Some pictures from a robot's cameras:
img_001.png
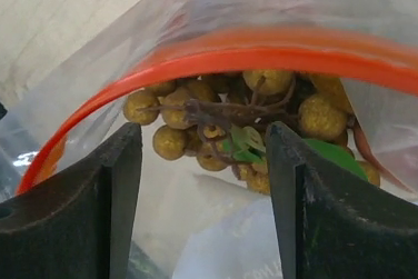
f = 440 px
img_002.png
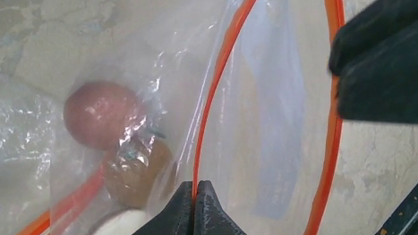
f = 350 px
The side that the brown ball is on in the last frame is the left.
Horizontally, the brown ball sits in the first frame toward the right.
